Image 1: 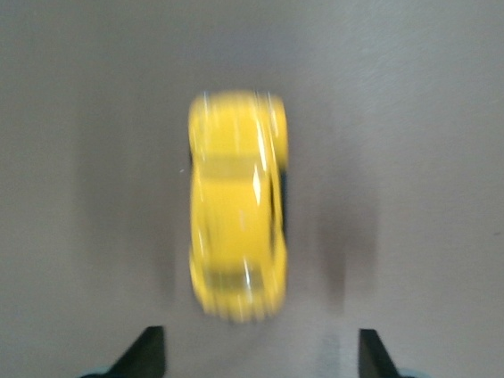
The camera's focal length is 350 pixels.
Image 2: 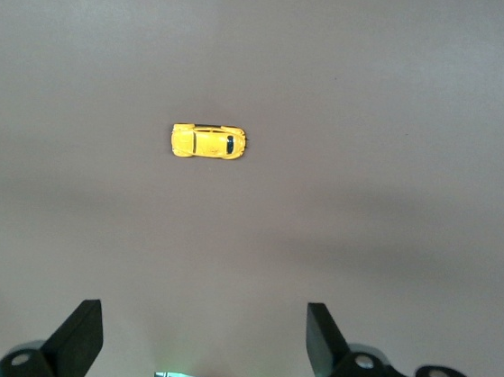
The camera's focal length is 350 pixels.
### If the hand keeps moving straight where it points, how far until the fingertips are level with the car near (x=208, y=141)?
0.331 meters

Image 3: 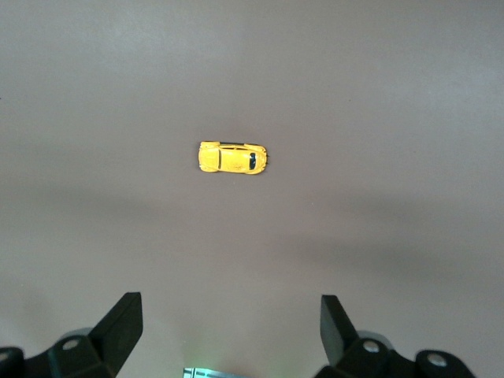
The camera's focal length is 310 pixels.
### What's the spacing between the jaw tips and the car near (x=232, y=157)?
0.314 meters

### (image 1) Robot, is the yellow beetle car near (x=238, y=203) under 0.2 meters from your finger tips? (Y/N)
Y

